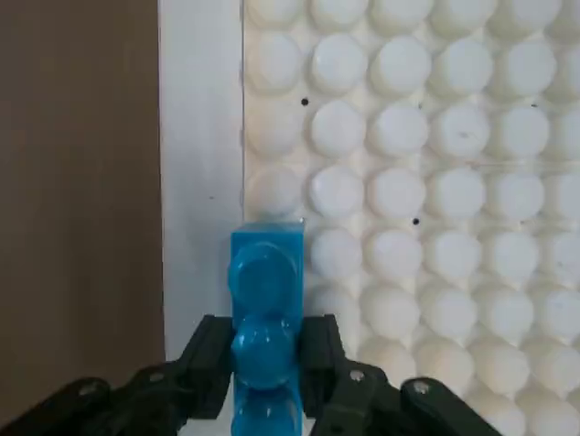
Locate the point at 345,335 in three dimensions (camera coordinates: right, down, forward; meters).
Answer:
(0.029, 0.062, 0.184)

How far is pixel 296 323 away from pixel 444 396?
5.6cm

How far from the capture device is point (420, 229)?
0.606 ft

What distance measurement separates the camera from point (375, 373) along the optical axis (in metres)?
0.104

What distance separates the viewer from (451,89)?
6.92 inches

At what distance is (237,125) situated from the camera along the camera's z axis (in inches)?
7.45

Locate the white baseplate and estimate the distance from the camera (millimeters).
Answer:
(435, 182), 179 millimeters

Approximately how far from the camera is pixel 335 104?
0.559 ft

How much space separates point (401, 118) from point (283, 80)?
0.060 meters

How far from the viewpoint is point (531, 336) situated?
0.644 ft

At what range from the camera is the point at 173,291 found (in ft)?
0.653

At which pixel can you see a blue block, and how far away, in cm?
(263, 291), 12.6 cm

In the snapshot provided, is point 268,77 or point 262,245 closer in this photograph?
point 262,245

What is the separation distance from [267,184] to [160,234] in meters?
0.071

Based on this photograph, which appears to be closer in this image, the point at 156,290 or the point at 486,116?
the point at 486,116

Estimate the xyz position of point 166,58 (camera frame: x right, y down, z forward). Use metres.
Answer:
(-0.065, -0.084, 0.186)

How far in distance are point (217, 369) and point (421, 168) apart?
0.454ft

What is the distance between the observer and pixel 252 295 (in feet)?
0.413
